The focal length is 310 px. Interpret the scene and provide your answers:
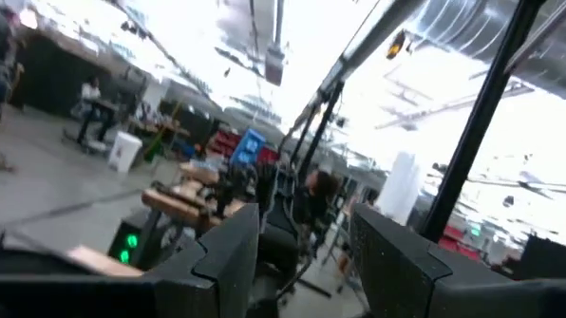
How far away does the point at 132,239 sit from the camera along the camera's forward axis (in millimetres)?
2005

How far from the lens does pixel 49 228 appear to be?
2521 millimetres

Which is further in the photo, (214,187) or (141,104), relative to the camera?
(141,104)

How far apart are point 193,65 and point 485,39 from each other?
4477mm

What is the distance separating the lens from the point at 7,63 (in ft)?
11.089

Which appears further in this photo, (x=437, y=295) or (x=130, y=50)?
(x=130, y=50)

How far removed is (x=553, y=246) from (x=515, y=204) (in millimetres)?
1483

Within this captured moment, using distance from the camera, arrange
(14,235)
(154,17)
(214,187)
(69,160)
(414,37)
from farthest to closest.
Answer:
(154,17)
(69,160)
(414,37)
(14,235)
(214,187)

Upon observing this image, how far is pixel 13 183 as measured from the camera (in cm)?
299.8

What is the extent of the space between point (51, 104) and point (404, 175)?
5.958 meters

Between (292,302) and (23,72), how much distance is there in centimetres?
574.4

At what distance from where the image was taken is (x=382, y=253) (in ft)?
0.255

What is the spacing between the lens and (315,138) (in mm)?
1860

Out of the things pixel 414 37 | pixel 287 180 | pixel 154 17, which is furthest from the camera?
pixel 154 17

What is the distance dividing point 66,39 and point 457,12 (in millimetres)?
5867

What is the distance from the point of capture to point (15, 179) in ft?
10.192

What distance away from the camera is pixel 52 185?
3358 mm

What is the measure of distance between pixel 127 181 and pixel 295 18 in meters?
3.356

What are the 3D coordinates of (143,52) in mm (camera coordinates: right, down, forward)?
(-2407, -1838, 5288)

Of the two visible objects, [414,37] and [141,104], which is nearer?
[414,37]

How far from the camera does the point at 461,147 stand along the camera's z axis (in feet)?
2.258

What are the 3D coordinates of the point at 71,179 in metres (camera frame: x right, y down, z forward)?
(-2.621, 0.260, 3.748)

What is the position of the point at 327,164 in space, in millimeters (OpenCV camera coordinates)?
(751, 99, 5258)
